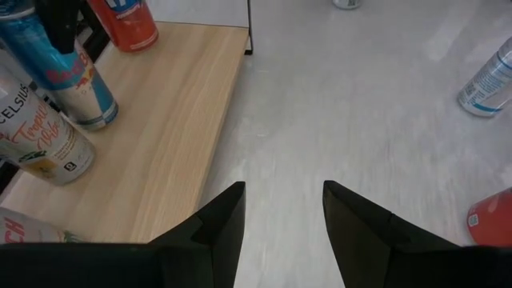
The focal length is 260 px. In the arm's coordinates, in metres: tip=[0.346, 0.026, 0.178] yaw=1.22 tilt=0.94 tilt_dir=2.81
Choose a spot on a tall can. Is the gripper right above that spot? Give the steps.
Tall can: pixel (43, 145)
Where the gripper would land: (274, 265)
Offset right in the image: about -0.196 m
Offset up in the image: about 0.077 m
Image right, in the arm's axes = (cos(yaw), sin(yaw)) = (cos(1.22), sin(1.22)) = (0.344, 0.939)
Image up, in the arm's axes = (-sin(yaw), cos(yaw)) = (-0.939, 0.344)
Move = offset right * image right + offset up * image up = -0.196 * (0.344, 0.939) + 0.077 * (-0.939, 0.344) = (-0.140, -0.158) m
New position = tip + move = (0.346, 0.026) + (-0.140, -0.158) = (0.206, -0.132) m
Distance to move = sqrt((-0.140)^2 + (-0.158)^2) = 0.211 m
Lined up (within 0.02 m)? 0.211 >= 0.02, so no
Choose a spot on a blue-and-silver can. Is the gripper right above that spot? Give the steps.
Blue-and-silver can: pixel (482, 97)
Where the gripper would land: (274, 265)
Offset right in the image: about 0.271 m
Offset up in the image: about 0.188 m
Image right, in the arm's axes = (cos(yaw), sin(yaw)) = (cos(1.22), sin(1.22)) = (0.344, 0.939)
Image up, in the arm's axes = (-sin(yaw), cos(yaw)) = (-0.939, 0.344)
Move = offset right * image right + offset up * image up = 0.271 * (0.344, 0.939) + 0.188 * (-0.939, 0.344) = (-0.083, 0.319) m
New position = tip + move = (0.346, 0.026) + (-0.083, 0.319) = (0.263, 0.345) m
Distance to move = sqrt((-0.083)^2 + 0.319^2) = 0.330 m
Lined up (within 0.02 m)? 0.330 >= 0.02, so no
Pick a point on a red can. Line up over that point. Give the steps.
Red can: pixel (125, 16)
Where the gripper would land: (274, 265)
Offset right in the image: about -0.176 m
Offset up in the image: about 0.262 m
Image right, in the arm's axes = (cos(yaw), sin(yaw)) = (cos(1.22), sin(1.22)) = (0.344, 0.939)
Image up, in the arm's axes = (-sin(yaw), cos(yaw)) = (-0.939, 0.344)
Move = offset right * image right + offset up * image up = -0.176 * (0.344, 0.939) + 0.262 * (-0.939, 0.344) = (-0.307, -0.075) m
New position = tip + move = (0.346, 0.026) + (-0.307, -0.075) = (0.039, -0.049) m
Distance to move = sqrt((-0.307)^2 + (-0.075)^2) = 0.316 m
Lined up before moving (within 0.02 m)? 0.316 >= 0.02, so no
